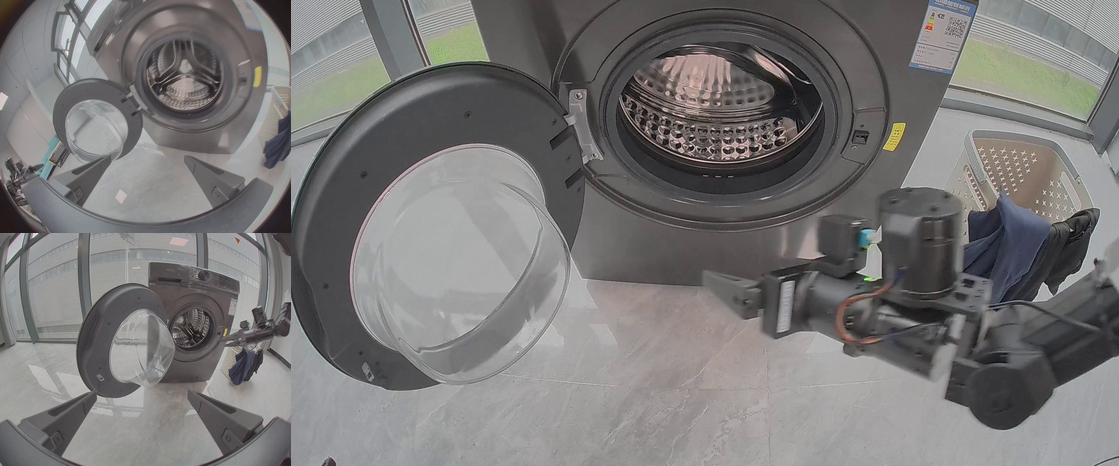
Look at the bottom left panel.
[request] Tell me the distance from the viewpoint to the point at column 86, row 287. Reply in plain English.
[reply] 97.6 centimetres, roughly.
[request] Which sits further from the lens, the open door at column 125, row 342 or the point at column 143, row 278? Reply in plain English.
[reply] I think the point at column 143, row 278.
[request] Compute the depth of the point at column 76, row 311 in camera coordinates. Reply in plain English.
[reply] Close to 114.9 centimetres.
